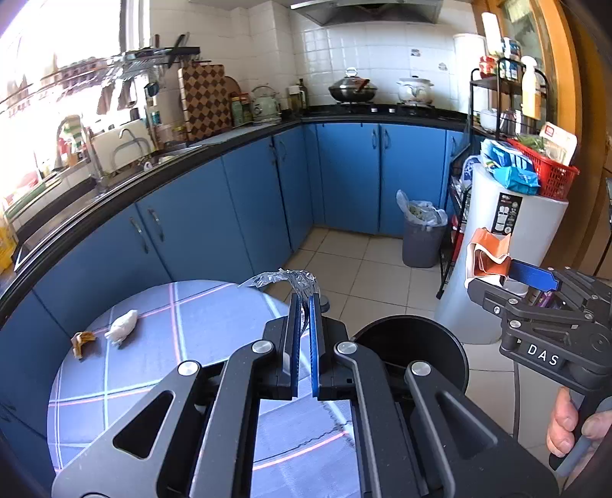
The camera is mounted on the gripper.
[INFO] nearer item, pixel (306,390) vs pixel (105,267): pixel (306,390)
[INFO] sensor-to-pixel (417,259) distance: 1221mm
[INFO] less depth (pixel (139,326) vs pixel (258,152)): pixel (139,326)
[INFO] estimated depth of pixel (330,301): 1140mm
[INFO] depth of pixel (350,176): 1349mm
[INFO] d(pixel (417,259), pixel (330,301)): 545mm
